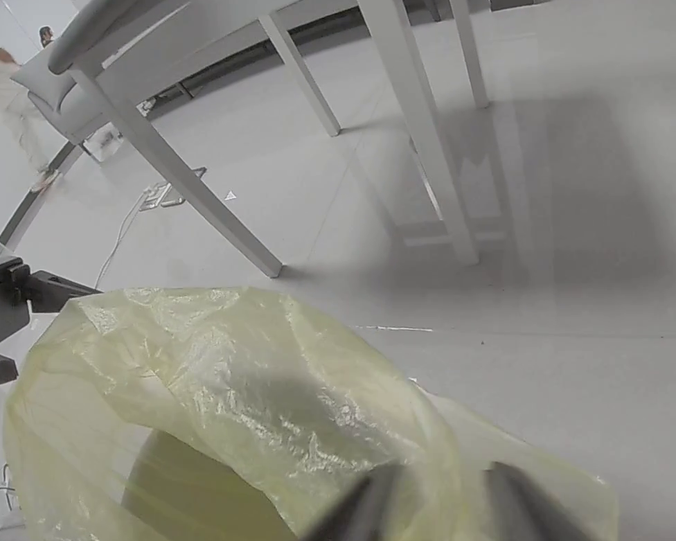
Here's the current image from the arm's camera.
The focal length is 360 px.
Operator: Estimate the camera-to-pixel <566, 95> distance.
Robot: 53.0 cm.
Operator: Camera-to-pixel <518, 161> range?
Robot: 49.9 cm.
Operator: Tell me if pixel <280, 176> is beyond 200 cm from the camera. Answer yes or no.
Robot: No.
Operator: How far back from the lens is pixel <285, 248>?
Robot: 64.8 cm.
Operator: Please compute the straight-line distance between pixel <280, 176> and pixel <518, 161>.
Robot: 50.4 cm.
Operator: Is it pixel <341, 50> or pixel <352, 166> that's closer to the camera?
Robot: Pixel <352, 166>.
